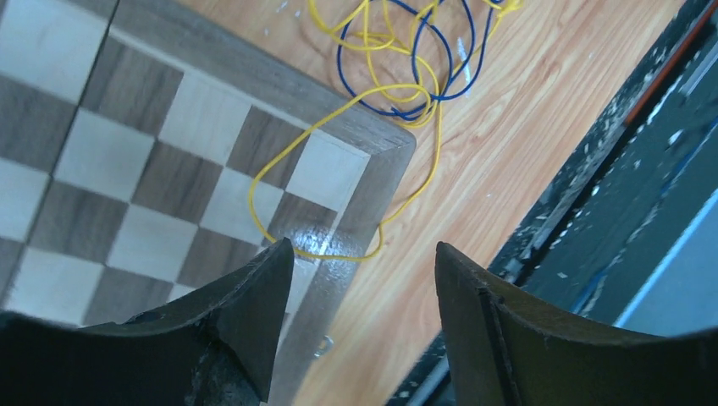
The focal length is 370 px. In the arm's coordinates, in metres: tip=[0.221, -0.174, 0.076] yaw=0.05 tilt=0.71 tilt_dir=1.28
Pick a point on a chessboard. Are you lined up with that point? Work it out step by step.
Chessboard: at (153, 109)
Spot straight below the gripper: (337, 220)
Error right in the image ≈ -0.080 m
Error up in the image ≈ 0.054 m
Image right, in the arm's axes = (cos(yaw), sin(yaw)) = (cos(0.05), sin(0.05)) = (0.999, 0.050)
Image up, in the arm's axes = (-sin(yaw), cos(yaw)) = (-0.050, 0.999)
Move = error right × image right + error up × image up = -0.080 × (0.999, 0.050) + 0.054 × (-0.050, 0.999) = (-0.083, 0.050) m
New position = tip + move = (0.221, -0.174) + (-0.083, 0.050) = (0.138, -0.124) m
Distance to move = √((-0.083)² + 0.050²) = 0.097 m
Lined up (within 0.02 m)? 0.097 ≥ 0.02, so no
